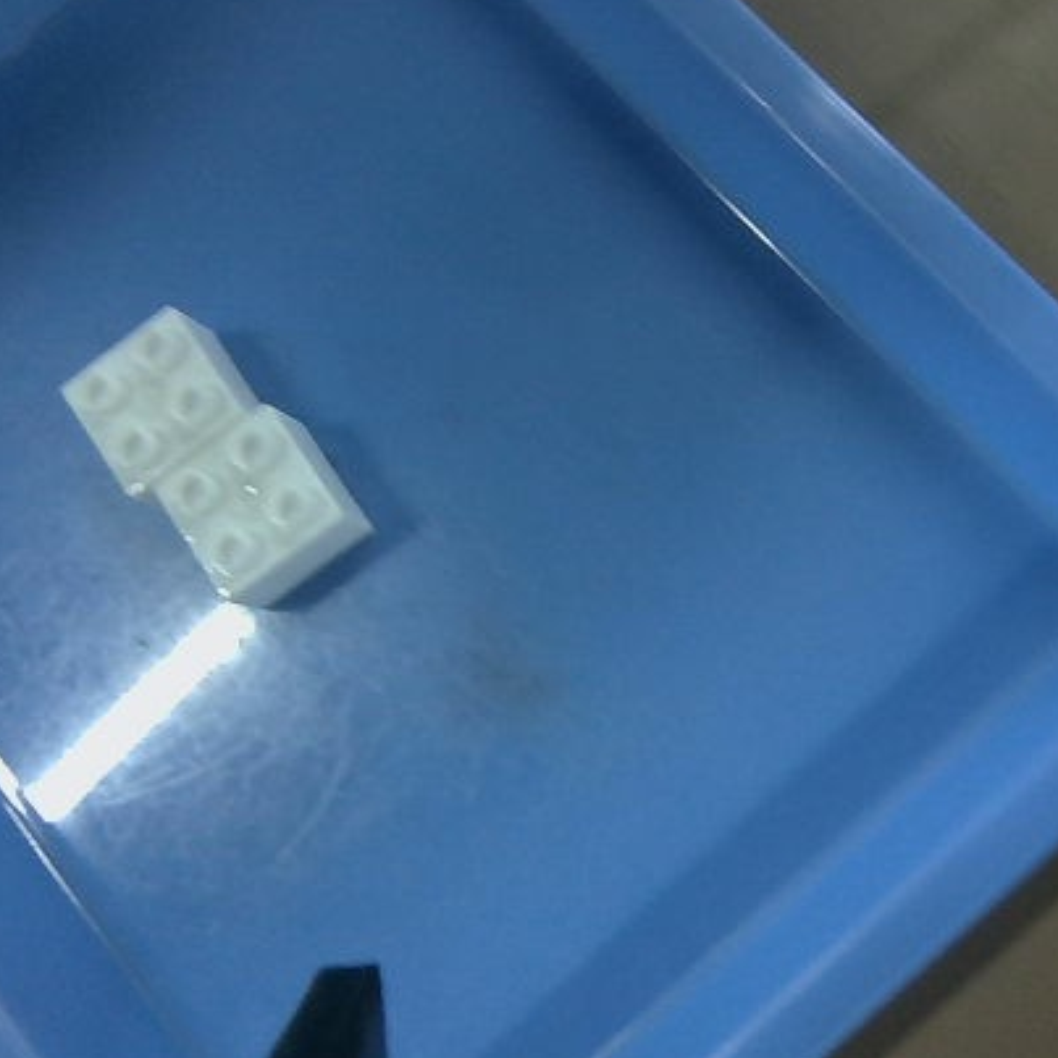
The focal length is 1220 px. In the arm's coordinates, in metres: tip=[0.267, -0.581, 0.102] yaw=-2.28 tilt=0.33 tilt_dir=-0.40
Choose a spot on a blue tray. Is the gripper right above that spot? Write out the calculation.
Blue tray: at (796, 576)
Where the gripper would land: (768, 921)
Error right in the picture ~ 0.008 m
Error up in the picture ~ 0.073 m
Picture right, in the arm's axes = (cos(yaw), sin(yaw)) = (cos(-2.28), sin(-2.28)) = (-0.651, -0.759)
Picture up, in the arm's axes = (-sin(yaw), cos(yaw)) = (0.759, -0.651)
Move = error right * picture right + error up * picture up = 0.008 * (-0.651, -0.759) + 0.073 * (0.759, -0.651) = (0.050, -0.054) m
Goal = tip + move = (0.267, -0.581) + (0.050, -0.054) = (0.317, -0.635) m
Length of the move = sqrt(0.050**2 + (-0.054)**2) = 0.074 m
Lined up (within 0.02 m)? 0.074 >= 0.02, so no
